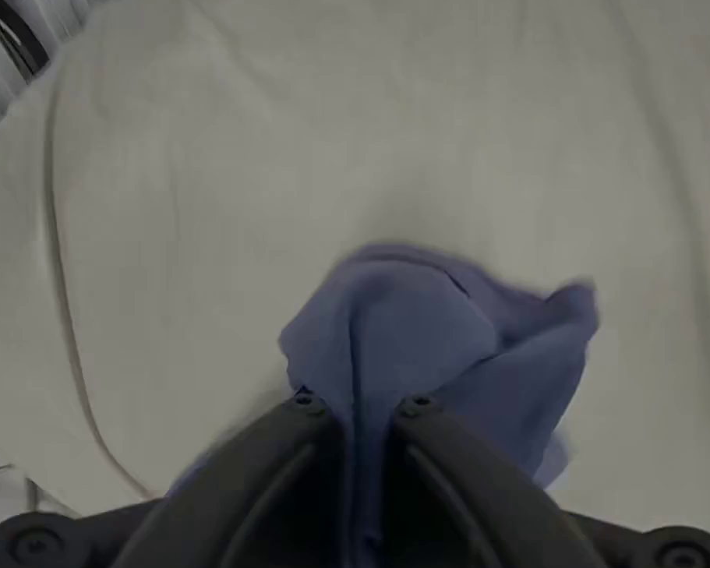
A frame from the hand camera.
Tell me the distance from the viewpoint to the surface at (81, 224). (Unit: cm)
Answer: 40.6 cm
is the surface at (665, 249) nearer to camera compared to the surface at (98, 164)
Answer yes or no.
Answer: yes
which is deeper the surface at (140, 69) or the surface at (130, 492)
Answer: the surface at (140, 69)
Can you tell if the surface at (316, 262) is more than 20 cm away from the camera? Answer yes or no.
Answer: yes
Give me the depth of the surface at (210, 4). (Unit: cm)
Answer: 53.0 cm
what's the real distance the surface at (665, 249) to the surface at (130, 492)
(Unit: cm)
Answer: 48.3 cm
What's the length of the vector from the surface at (140, 69) to the surface at (316, 262) in cm?
Answer: 37.8 cm
